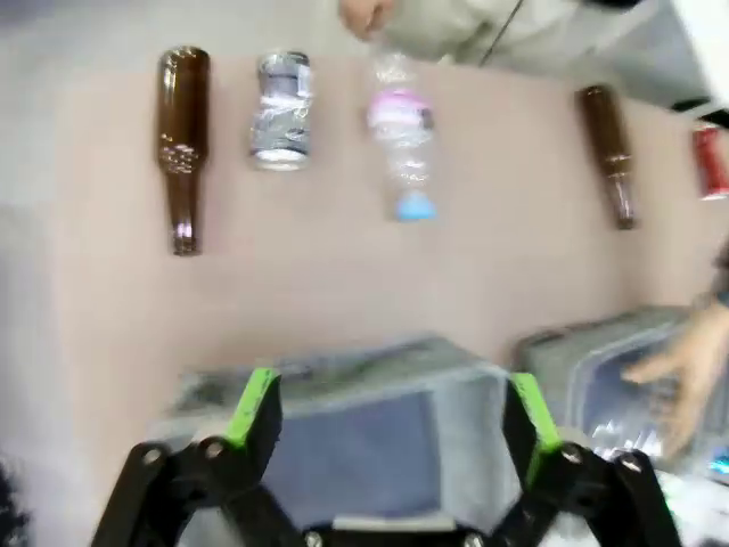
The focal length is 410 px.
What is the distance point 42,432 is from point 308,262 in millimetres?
344

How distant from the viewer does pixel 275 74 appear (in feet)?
1.114

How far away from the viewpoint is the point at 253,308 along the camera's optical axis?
0.373 meters

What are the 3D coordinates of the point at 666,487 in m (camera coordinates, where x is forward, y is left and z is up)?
(0.373, -0.383, -0.262)

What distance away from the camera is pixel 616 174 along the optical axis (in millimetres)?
438

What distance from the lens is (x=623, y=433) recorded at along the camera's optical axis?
451 mm

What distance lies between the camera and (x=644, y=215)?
1.595 feet

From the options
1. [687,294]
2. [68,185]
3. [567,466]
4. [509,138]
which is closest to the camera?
[567,466]

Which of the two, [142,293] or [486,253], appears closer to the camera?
[142,293]

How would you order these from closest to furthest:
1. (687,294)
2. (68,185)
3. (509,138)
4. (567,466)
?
1. (567,466)
2. (68,185)
3. (509,138)
4. (687,294)

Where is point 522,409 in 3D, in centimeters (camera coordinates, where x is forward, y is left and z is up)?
(11.6, -4.8, -4.0)

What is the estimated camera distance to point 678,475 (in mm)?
384

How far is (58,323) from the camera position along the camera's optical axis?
0.330m

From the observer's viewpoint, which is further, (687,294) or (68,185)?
(687,294)

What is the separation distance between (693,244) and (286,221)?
615 millimetres

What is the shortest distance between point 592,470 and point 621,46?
170.6 cm

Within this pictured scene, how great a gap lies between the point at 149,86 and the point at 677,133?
77.4 cm

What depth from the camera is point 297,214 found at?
386 millimetres

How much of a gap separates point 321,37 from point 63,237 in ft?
4.139

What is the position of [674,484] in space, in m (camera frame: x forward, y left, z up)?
(0.372, -0.397, -0.262)

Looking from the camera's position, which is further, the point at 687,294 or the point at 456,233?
the point at 687,294

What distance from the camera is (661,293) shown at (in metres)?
0.485

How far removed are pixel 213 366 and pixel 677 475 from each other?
1.901 feet
